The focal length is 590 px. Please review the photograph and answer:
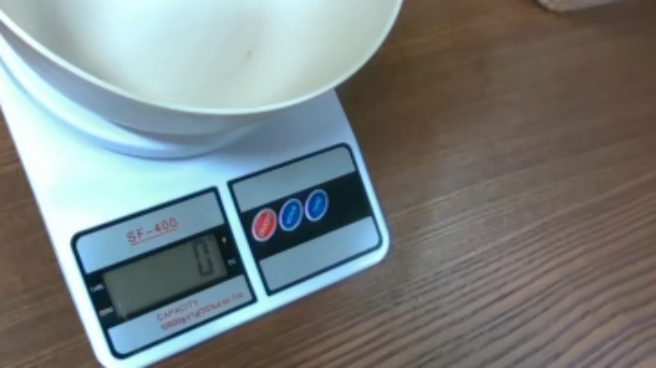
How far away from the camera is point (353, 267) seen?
28.8 centimetres

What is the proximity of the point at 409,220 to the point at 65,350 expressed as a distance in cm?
18.7

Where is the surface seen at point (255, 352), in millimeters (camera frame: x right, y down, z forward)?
(-34, 80, 270)

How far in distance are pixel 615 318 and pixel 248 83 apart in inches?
10.55

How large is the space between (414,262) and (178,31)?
0.554ft

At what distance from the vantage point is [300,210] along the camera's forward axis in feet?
0.916

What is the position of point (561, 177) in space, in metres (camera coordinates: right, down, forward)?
(0.142, -0.003, 0.382)

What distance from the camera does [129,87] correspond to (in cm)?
24.0

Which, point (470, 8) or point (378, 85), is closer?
point (378, 85)

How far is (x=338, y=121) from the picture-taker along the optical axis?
0.297m

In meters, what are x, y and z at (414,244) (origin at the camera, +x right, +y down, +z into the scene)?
(0.046, 0.033, 0.324)

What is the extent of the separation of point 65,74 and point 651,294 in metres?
0.369

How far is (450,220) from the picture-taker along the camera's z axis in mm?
338

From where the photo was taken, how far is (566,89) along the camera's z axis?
40.5cm

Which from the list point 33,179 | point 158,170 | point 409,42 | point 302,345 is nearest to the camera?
point 33,179

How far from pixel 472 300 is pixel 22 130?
0.243 meters

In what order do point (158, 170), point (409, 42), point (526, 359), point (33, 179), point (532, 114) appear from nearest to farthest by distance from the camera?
point (33, 179), point (158, 170), point (526, 359), point (409, 42), point (532, 114)

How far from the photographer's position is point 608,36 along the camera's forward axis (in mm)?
436

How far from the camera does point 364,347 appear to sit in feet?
0.967

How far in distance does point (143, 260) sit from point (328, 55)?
11.4 cm

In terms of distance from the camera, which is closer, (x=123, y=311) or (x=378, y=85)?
(x=123, y=311)

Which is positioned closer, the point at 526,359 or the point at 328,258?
the point at 328,258

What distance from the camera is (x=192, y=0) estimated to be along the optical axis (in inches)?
10.38
